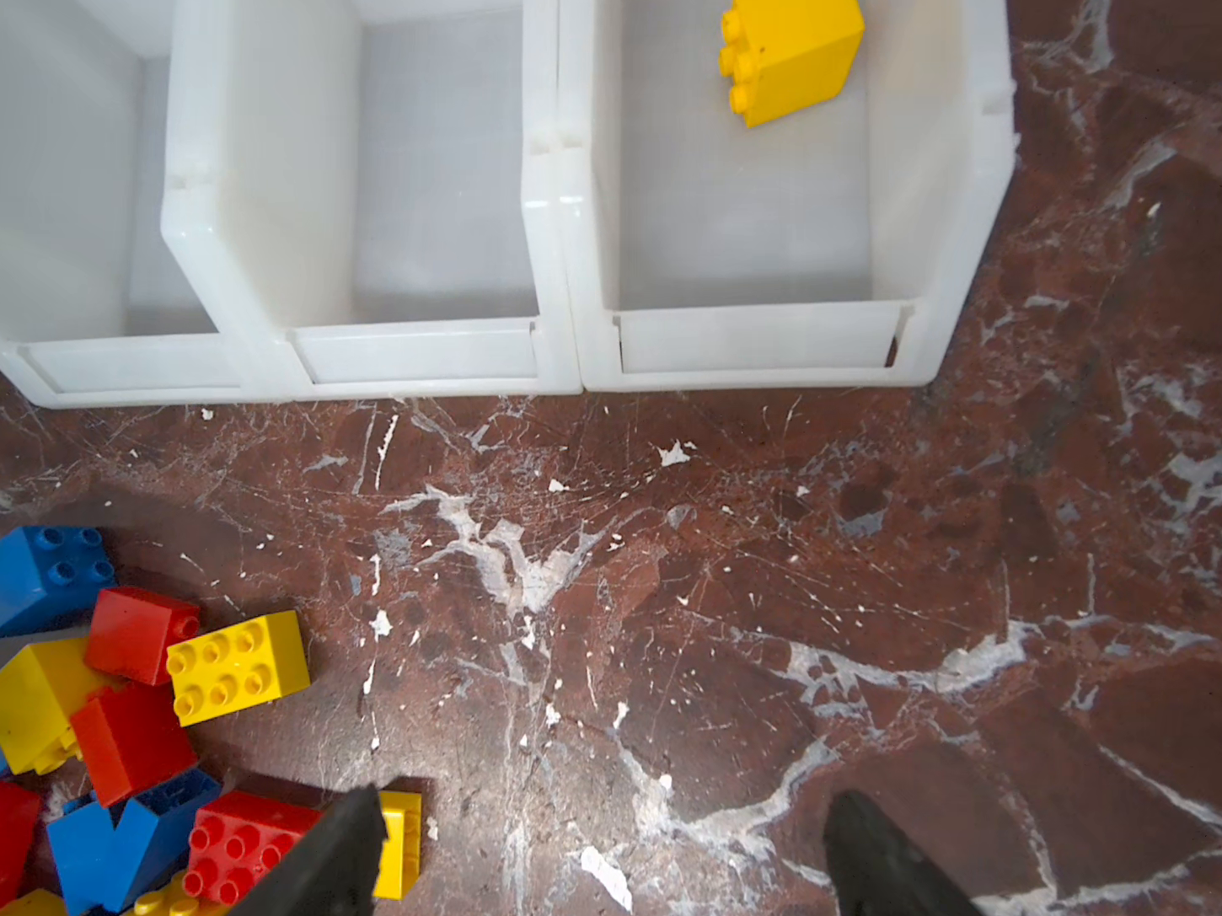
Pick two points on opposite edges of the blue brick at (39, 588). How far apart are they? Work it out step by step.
True span: about 4.5 cm
Edges: (19, 528), (53, 629)
Span in the image = sqrt((53 - 19)^2 + (629 - 528)^2) = 107 px
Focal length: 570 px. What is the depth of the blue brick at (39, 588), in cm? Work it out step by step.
Depth = focal length * true span / span in the image = 570 * 4.5 / 107 = 24.0 cm
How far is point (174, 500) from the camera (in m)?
0.27
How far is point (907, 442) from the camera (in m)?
0.22
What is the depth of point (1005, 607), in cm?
21.0
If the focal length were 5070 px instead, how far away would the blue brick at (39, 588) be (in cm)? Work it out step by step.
Depth = focal length * true span / span in the image = 5070 * 4.5 / 107 = 213.2 cm
